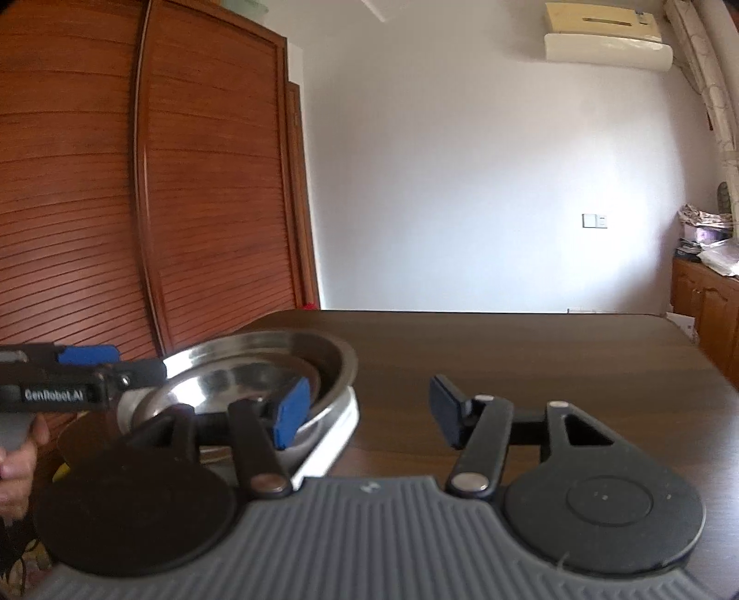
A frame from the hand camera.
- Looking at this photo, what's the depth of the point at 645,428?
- Around 18.0 cm
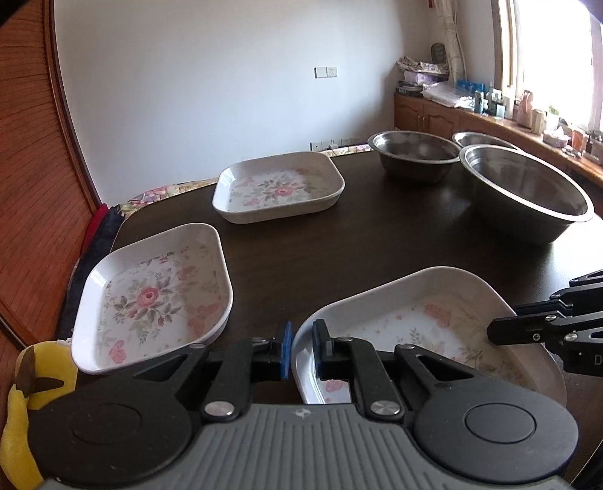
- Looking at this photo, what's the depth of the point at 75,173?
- Around 75.3 cm
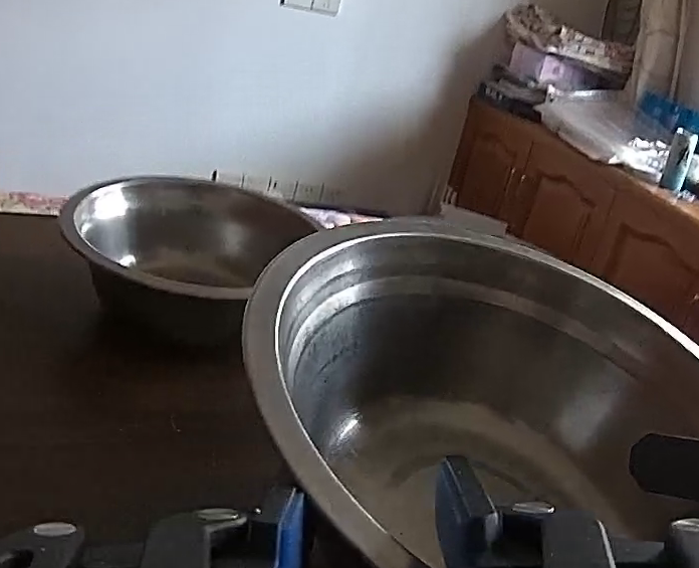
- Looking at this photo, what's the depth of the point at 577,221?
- Around 172.1 cm
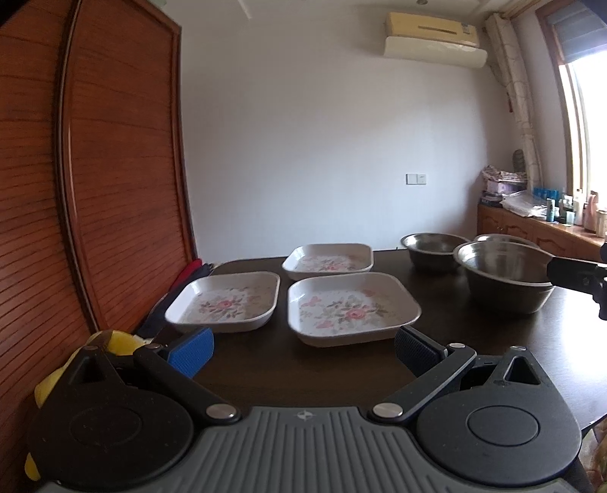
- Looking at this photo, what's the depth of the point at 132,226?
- Around 83.7 cm
